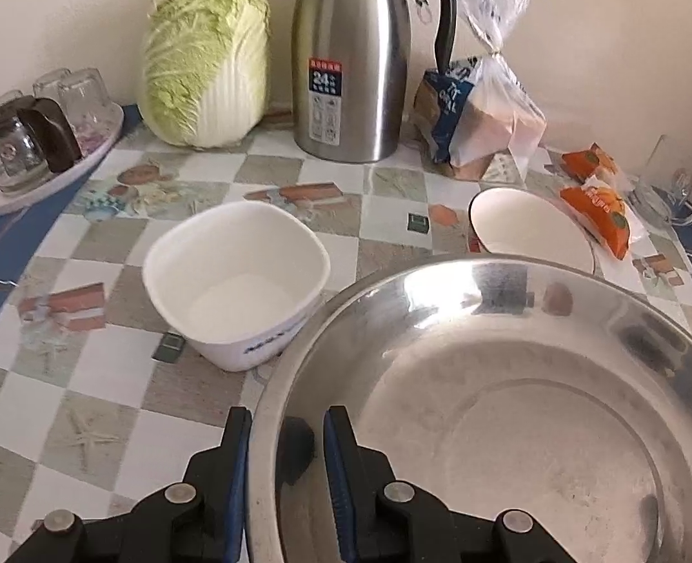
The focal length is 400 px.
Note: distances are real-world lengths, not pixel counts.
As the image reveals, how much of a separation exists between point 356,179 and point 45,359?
0.34 metres

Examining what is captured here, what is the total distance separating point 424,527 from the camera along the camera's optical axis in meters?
0.07

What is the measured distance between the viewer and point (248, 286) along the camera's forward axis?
0.990ft

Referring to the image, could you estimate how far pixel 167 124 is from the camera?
1.216ft

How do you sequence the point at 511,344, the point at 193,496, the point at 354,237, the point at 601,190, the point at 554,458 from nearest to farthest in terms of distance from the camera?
the point at 193,496, the point at 554,458, the point at 511,344, the point at 354,237, the point at 601,190

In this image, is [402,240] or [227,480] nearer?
[227,480]

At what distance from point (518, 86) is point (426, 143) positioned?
15.0 centimetres

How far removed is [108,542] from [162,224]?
1.094 feet

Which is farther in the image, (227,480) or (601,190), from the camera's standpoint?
(601,190)

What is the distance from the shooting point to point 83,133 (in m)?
0.44

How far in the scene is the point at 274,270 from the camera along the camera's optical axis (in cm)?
29.2

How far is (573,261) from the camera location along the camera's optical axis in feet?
0.96

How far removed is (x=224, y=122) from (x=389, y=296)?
31.5 cm

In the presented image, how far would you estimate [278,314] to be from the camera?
28.8 cm

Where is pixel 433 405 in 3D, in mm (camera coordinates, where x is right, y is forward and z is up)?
(38, 158, -51)

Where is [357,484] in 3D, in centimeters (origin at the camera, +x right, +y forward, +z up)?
(0.4, 8.0, -4.5)

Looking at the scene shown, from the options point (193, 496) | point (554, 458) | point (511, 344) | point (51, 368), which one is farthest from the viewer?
point (51, 368)

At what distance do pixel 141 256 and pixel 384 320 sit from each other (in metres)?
0.25

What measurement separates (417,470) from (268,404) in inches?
2.62

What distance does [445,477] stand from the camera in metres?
0.14

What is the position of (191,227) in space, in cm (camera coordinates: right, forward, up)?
(-10.7, 25.9, 3.9)

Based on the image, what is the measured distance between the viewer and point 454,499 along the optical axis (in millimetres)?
129

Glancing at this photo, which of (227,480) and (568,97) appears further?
(568,97)
